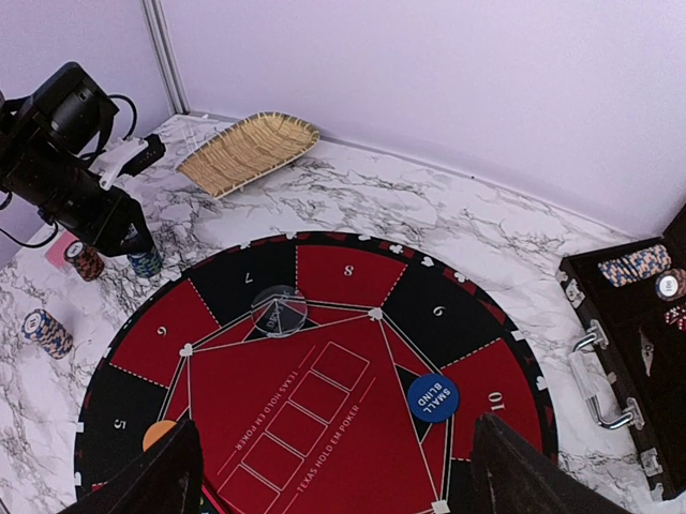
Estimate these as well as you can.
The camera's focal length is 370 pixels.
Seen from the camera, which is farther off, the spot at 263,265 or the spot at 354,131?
spot at 354,131

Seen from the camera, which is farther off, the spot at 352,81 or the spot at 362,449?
spot at 352,81

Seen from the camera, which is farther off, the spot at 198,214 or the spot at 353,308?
spot at 198,214

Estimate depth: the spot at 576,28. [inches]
12.4

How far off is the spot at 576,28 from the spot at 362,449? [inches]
20.1

